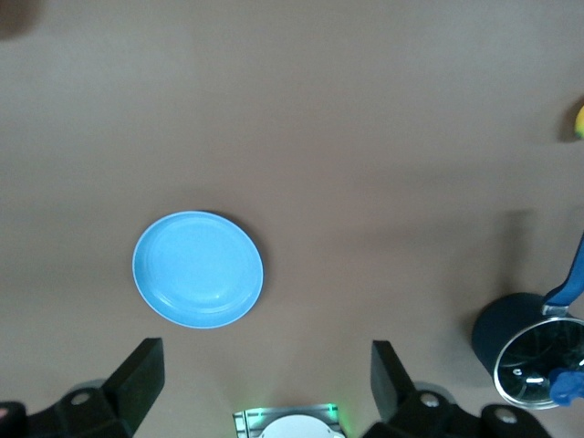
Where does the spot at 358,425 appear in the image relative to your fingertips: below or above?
below
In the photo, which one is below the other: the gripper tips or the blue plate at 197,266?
the gripper tips
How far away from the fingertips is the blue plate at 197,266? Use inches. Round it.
16in
